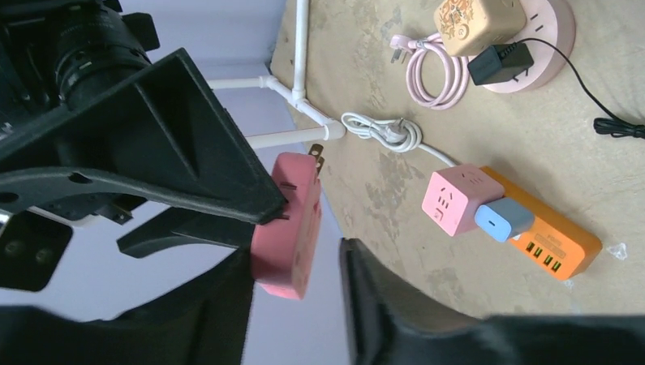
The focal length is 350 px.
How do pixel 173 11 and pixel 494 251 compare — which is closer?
pixel 494 251

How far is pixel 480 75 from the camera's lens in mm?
346

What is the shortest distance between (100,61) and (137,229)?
9.3 centimetres

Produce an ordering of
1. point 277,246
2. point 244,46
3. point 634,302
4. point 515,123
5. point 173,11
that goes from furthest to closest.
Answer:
point 244,46
point 173,11
point 515,123
point 634,302
point 277,246

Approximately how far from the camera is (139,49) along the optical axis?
213 millimetres

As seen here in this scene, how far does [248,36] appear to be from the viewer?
3.244ft

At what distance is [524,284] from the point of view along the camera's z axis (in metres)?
0.435

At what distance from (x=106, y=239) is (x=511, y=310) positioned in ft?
2.425

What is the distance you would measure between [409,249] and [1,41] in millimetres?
584

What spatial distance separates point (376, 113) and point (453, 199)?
0.934 feet

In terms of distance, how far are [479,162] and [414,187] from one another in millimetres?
138

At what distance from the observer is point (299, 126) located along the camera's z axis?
95.6 centimetres

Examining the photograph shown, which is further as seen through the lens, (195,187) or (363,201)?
(363,201)

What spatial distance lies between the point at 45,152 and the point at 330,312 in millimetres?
731

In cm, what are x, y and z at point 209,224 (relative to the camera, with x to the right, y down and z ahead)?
(-6.1, 2.3, 18.7)

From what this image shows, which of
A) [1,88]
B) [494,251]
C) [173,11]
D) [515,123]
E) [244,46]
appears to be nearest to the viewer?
[1,88]

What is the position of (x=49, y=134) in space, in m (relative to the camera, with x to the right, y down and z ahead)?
(-0.108, -0.019, 0.137)

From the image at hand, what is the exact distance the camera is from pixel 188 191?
0.138m

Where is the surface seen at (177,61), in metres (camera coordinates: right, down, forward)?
(-0.058, -0.049, 0.141)

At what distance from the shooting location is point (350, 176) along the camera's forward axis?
76.0cm

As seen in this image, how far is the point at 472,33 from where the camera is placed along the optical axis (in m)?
0.332

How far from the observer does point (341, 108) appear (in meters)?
0.736

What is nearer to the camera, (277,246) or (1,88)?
(277,246)
